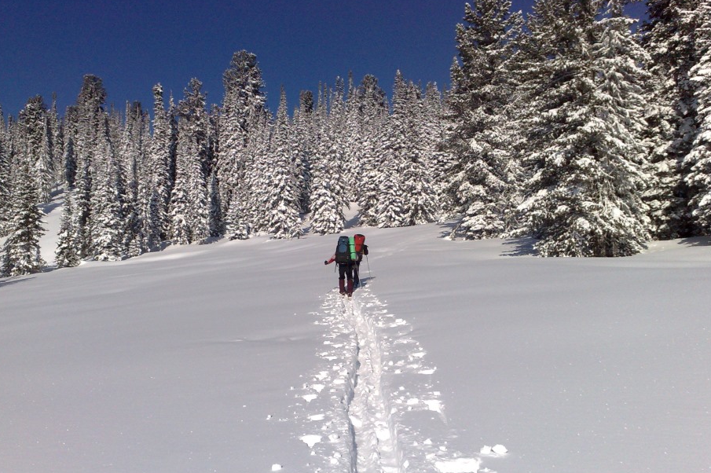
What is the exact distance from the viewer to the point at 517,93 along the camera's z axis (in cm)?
2333

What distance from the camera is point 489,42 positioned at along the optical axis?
26643 mm

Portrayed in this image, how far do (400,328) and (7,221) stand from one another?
54.0m

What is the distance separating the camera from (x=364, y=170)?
57.8 metres

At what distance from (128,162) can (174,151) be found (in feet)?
29.8

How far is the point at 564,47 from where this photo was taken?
18.3 meters

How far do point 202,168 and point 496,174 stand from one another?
4509 cm

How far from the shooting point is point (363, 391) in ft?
18.3

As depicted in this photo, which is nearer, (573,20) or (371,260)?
(573,20)

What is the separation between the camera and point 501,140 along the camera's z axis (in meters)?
25.1

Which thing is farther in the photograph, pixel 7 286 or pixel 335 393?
pixel 7 286

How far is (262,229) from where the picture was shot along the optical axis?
2118 inches

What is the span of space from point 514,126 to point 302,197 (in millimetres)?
47513

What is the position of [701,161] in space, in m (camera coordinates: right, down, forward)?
(12.68, -2.75, 16.81)

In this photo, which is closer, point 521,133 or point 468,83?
point 521,133

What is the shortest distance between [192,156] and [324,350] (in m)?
54.1

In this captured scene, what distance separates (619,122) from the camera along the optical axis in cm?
1708

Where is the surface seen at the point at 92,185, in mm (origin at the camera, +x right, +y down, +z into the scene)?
(-30018, -5776, 50779)

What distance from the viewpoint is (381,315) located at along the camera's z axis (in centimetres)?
982

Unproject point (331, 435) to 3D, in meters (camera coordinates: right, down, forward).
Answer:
(-0.23, 1.92, 4.32)

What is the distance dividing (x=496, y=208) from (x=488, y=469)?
78.4 feet

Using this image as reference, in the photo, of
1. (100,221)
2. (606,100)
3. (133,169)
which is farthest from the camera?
(133,169)

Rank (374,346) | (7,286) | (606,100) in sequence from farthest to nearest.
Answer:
(7,286) → (606,100) → (374,346)
